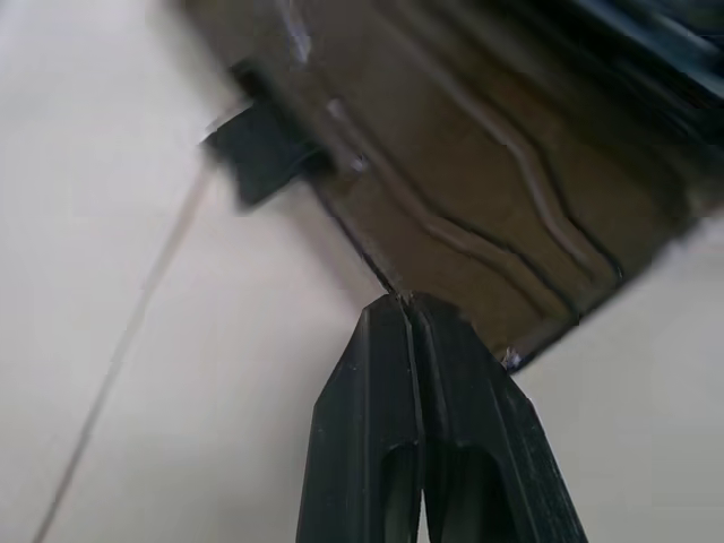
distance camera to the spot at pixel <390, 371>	6.7 cm.
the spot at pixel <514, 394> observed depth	6.6 cm.
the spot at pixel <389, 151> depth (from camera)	13.1 cm.
